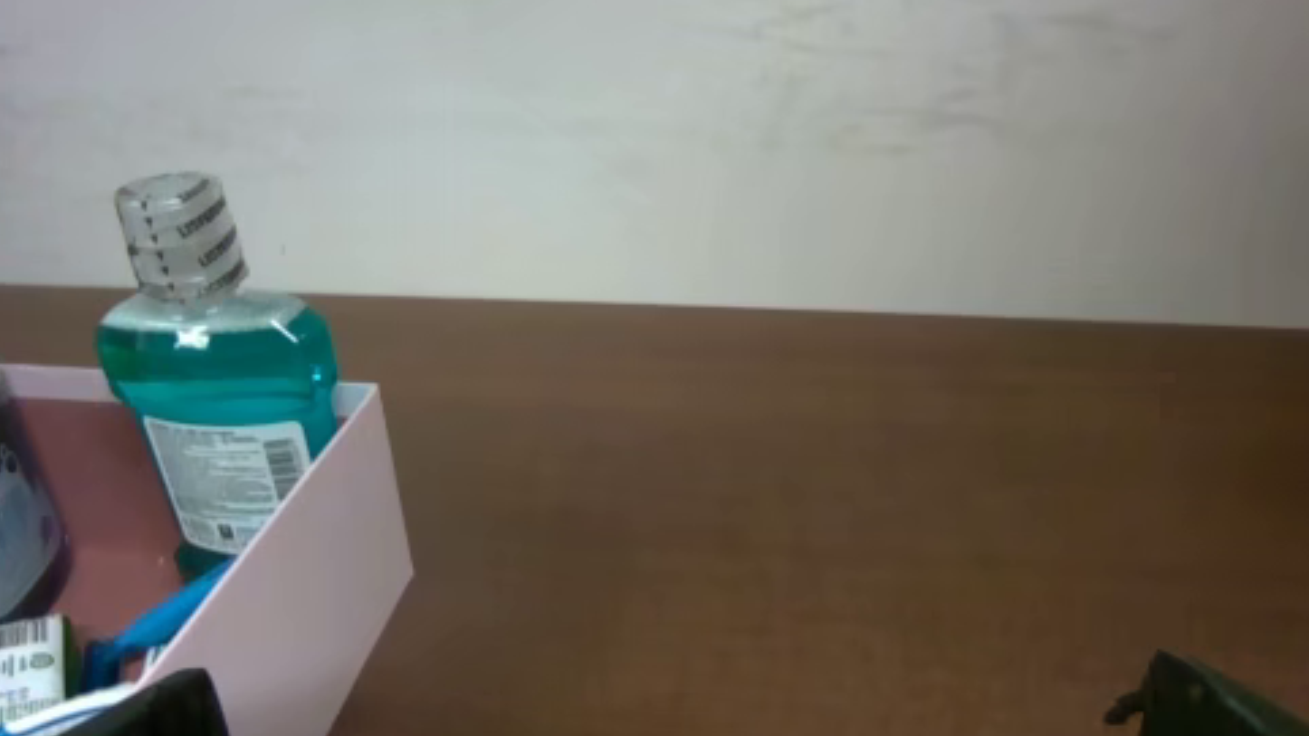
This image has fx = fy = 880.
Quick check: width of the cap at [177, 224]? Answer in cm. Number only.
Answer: 3.1
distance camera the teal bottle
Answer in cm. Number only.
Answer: 28.0
